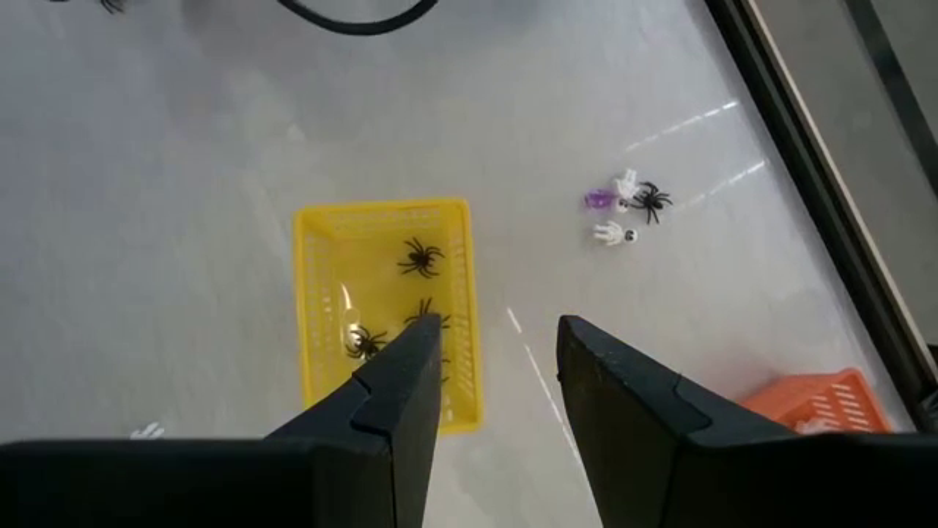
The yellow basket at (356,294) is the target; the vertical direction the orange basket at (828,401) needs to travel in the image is up.
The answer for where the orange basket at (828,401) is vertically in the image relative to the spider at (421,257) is down.
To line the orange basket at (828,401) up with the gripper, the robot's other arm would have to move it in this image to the left.
